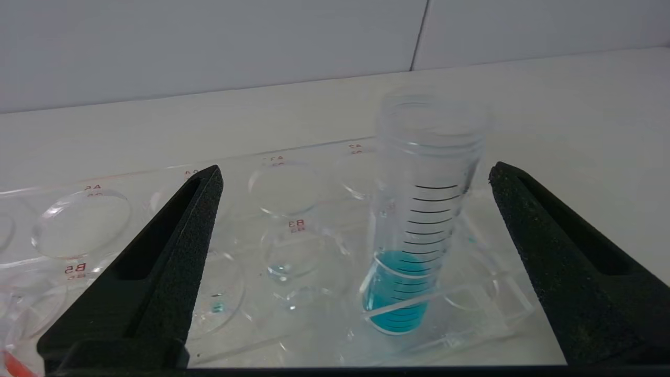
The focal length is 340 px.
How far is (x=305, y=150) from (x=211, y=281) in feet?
0.406

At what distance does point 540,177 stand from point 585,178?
0.038m

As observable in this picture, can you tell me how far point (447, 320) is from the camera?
18.2 cm

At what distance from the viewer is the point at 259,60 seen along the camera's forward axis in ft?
1.008

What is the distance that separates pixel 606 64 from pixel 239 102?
0.438m

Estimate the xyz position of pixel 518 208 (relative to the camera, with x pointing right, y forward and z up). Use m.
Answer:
(0.057, 0.101, -0.007)

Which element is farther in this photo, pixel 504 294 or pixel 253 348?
pixel 504 294

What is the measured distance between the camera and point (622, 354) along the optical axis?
0.209 feet

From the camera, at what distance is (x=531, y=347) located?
0.577 feet

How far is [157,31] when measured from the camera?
26.3 cm

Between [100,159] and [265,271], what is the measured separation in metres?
0.159

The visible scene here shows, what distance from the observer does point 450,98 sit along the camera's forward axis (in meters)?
0.330

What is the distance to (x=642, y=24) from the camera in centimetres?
42.3

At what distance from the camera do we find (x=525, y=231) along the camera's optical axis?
0.319ft

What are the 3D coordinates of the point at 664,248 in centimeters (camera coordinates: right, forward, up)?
(22.4, 22.6, -4.2)

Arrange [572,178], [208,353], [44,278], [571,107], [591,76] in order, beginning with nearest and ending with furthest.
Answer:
1. [208,353]
2. [44,278]
3. [572,178]
4. [571,107]
5. [591,76]

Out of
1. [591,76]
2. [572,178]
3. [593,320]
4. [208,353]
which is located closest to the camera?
[593,320]

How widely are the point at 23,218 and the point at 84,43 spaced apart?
0.447ft

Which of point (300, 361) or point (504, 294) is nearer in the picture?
point (300, 361)

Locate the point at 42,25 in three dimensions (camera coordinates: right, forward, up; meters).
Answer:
(-0.207, 0.239, 0.115)

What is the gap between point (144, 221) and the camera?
0.695 feet

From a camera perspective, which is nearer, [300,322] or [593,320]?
[593,320]

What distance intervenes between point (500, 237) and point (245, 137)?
0.201 meters
